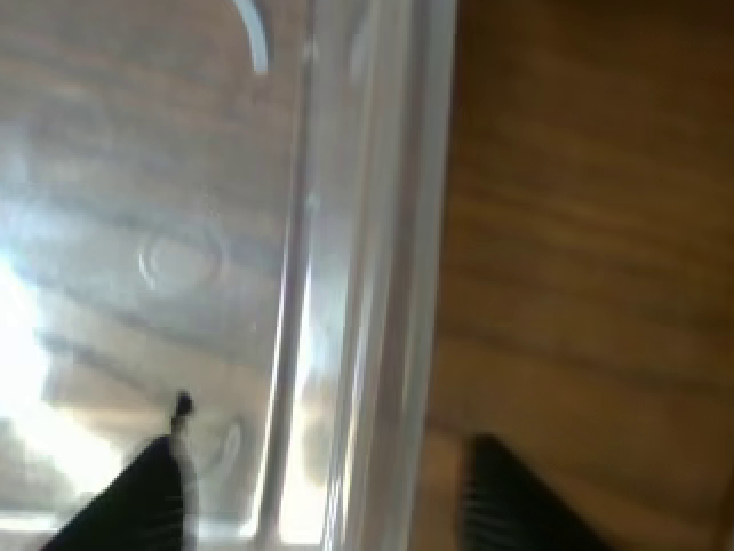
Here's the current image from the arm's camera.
- Quick one: depth of the surface at (298, 403)?
a) 9.4 cm
b) 19.3 cm
- b) 19.3 cm
- Can you tell how far the surface at (698, 113) is from the camera?
a) 8.4 cm
b) 17.5 cm
c) 12.2 cm
d) 25.3 cm
- b) 17.5 cm
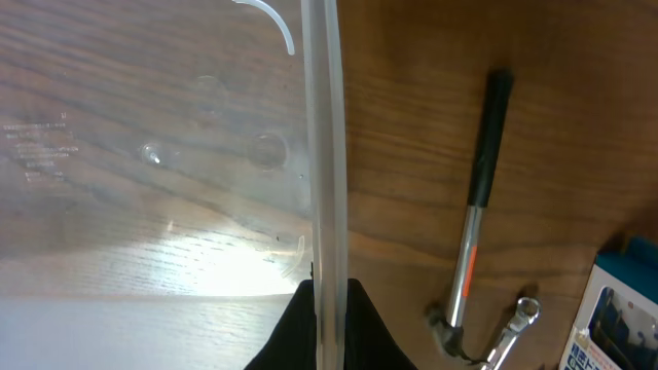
- Quick one: depth of the surface at (403, 137)?
a) 46.3 cm
b) 21.0 cm
c) 223.8 cm
d) 101.8 cm
- b) 21.0 cm
- Can you tell how far the surface at (580, 71) is from the camera?
a) 20.5 cm
b) 11.0 cm
- a) 20.5 cm
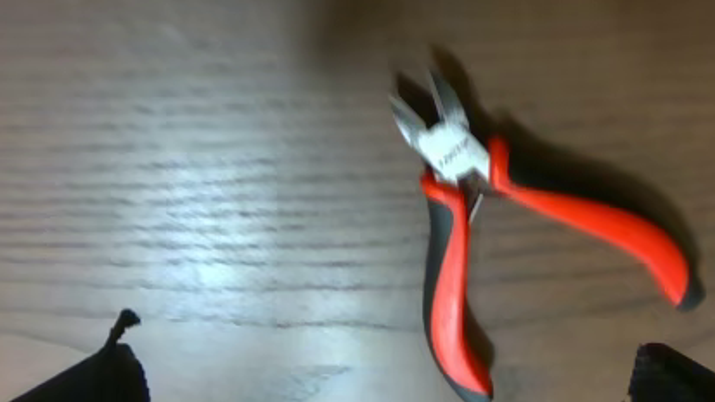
- Quick one: depth of the surface at (63, 295)?
a) 11.9 cm
b) 18.1 cm
c) 27.6 cm
d) 42.1 cm
- b) 18.1 cm
- Can you tell how far the surface at (658, 212) is from the camera?
a) 15.9 cm
b) 7.6 cm
- a) 15.9 cm
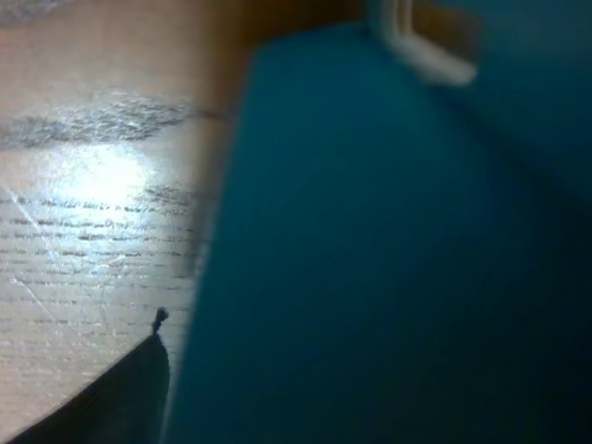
- Quick one: depth of the surface at (80, 204)?
a) 5.6 cm
b) 9.1 cm
c) 14.9 cm
d) 24.4 cm
- b) 9.1 cm
- Can you tell how far the surface at (110, 201) is from the camera?
a) 9.1 cm
b) 4.9 cm
- a) 9.1 cm
